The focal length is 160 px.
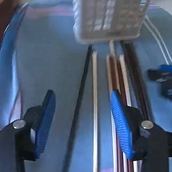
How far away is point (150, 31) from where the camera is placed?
29.7 cm

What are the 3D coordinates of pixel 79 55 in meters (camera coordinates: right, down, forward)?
(-0.010, -0.048, 0.256)

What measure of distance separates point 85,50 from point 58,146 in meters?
0.157

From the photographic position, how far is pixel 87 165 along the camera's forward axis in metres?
0.177

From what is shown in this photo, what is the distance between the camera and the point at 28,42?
0.239 m

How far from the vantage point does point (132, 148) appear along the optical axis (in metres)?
0.068

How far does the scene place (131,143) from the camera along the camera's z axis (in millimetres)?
71

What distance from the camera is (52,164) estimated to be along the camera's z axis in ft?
0.568

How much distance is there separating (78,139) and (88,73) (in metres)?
0.098

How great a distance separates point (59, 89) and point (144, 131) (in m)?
0.161

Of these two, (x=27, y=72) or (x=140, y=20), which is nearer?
(x=27, y=72)

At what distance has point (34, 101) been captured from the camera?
20.4 centimetres

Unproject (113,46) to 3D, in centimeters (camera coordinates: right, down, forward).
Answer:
(4.9, -6.9, 27.5)

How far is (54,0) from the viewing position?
12.20 inches

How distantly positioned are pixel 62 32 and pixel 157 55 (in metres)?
0.176

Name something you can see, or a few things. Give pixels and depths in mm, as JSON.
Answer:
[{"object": "blue striped cloth", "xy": [47, 55], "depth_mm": 242}]

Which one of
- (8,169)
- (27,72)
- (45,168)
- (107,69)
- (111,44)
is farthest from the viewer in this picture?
(111,44)

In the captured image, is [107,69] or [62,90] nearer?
[62,90]
